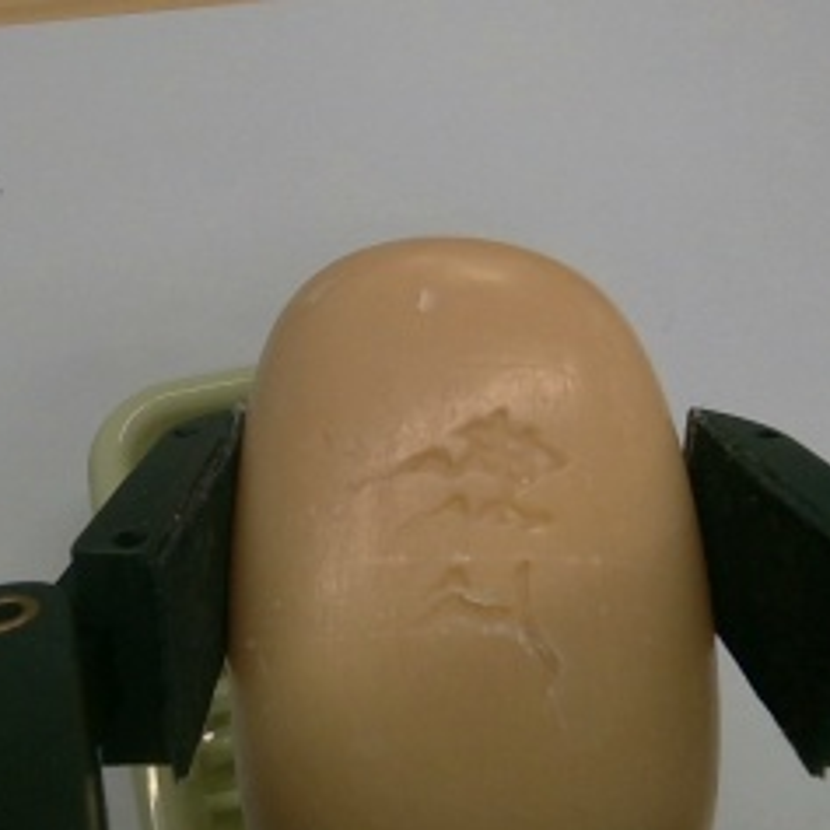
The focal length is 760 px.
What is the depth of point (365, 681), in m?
0.074
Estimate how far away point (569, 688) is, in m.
0.074
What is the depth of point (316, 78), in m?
0.280
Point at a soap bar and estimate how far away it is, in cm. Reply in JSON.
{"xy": [474, 639], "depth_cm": 7.4}
